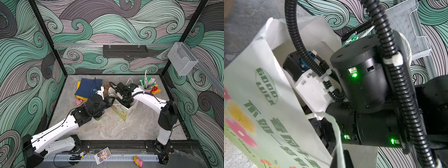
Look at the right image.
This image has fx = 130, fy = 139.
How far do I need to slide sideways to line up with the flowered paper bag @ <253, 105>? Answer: Left: 9.3 cm.
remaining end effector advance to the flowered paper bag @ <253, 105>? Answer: 5.5 cm.
